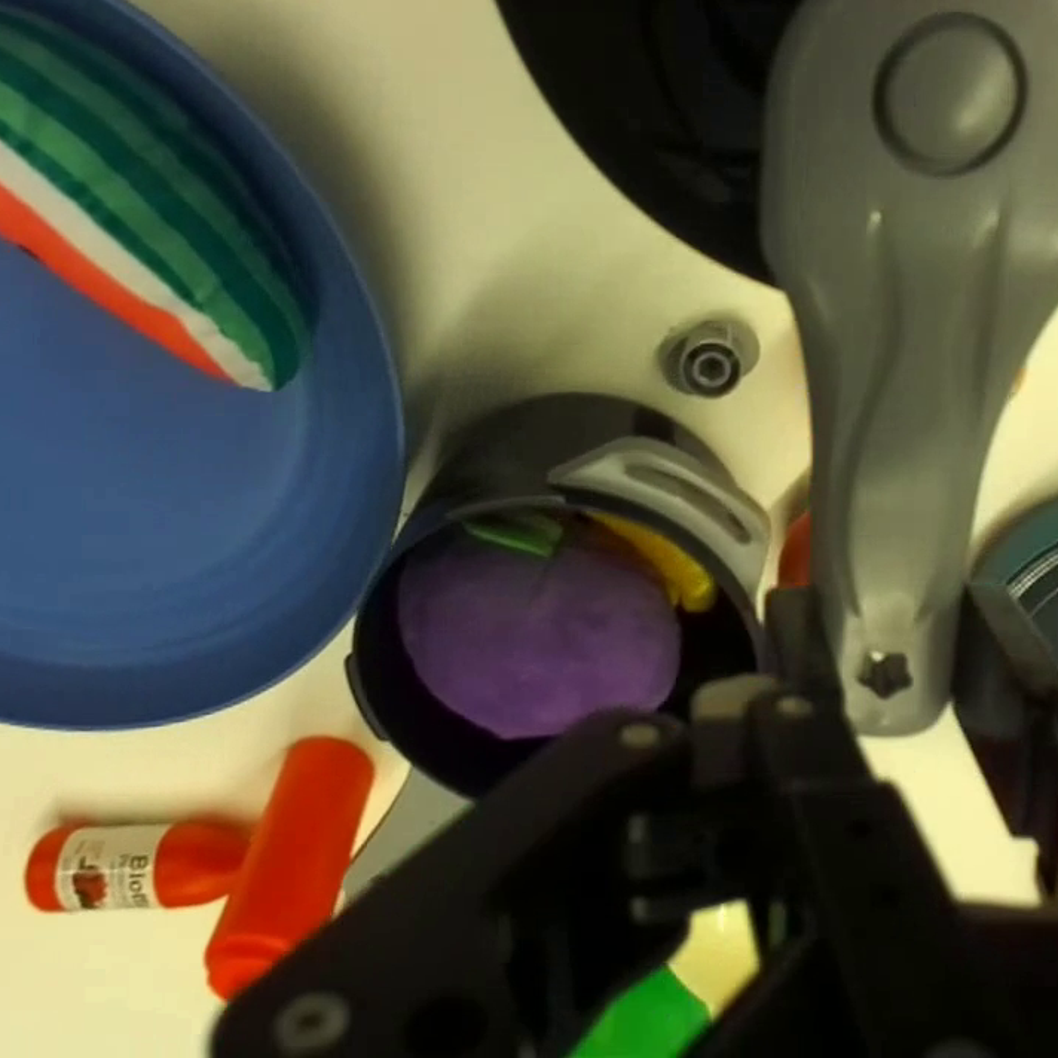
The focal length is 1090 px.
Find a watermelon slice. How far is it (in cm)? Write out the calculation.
Location: (67, 210)
Opposite edges: (24, 249), (144, 79)
Size in the image = √((144 − 24)² + (249 − 79)²) = 208 px
Real size ≈ 5.3 cm
Distance from the camera = focal length × real size ÷ size in the image = 1090 × 5.3 ÷ 208 = 27.8 cm
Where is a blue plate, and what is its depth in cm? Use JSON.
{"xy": [23, 495], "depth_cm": 36.4}
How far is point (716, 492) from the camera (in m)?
0.277
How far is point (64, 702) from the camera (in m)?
0.378
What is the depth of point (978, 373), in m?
0.139
